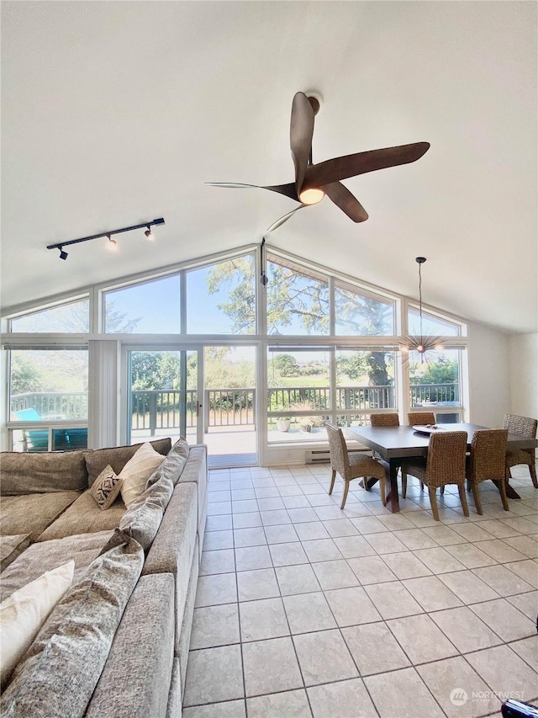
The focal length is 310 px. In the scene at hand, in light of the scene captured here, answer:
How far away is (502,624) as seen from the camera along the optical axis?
69.3 inches

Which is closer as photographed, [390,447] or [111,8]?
[111,8]

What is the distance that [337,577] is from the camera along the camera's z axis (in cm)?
217

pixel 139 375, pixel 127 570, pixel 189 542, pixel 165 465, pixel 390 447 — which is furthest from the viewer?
pixel 139 375

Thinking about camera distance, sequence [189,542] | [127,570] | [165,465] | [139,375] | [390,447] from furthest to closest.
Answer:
[139,375] > [390,447] > [165,465] > [189,542] > [127,570]

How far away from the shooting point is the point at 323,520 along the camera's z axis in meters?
2.98

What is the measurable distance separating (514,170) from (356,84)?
128 centimetres

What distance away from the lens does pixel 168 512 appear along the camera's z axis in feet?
5.63

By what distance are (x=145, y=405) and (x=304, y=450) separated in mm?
2536

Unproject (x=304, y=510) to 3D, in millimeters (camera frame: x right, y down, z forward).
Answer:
(372, 1577, 3197)

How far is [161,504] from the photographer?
68.6 inches

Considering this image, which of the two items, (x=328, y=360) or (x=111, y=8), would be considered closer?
(x=111, y=8)

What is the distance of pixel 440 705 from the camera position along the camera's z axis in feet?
4.44

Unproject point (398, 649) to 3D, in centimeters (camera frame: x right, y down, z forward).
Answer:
(68, 153, 162)

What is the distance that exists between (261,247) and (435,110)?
10.3 ft

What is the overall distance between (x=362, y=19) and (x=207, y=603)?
3.47m

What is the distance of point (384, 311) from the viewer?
204 inches

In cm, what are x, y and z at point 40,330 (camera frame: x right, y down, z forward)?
(-324, -41, 435)

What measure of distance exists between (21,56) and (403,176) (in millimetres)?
2524

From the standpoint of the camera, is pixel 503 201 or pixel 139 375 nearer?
pixel 503 201

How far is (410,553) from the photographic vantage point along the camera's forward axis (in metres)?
2.44

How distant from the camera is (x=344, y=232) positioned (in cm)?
376

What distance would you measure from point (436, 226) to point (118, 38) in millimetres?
2894
